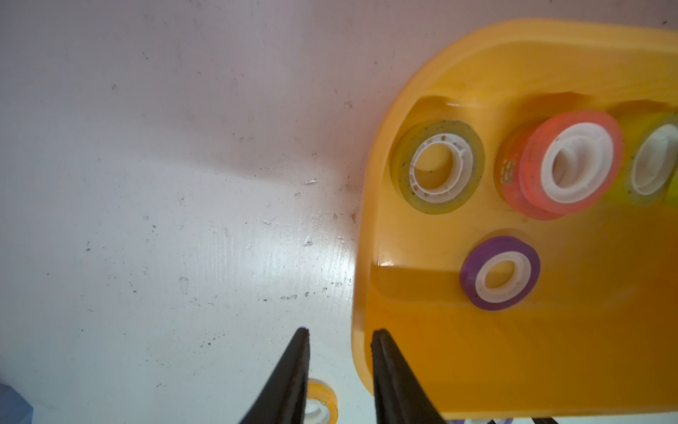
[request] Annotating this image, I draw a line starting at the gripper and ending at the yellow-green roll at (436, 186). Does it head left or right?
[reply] Right
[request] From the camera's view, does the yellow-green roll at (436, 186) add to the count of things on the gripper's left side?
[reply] No
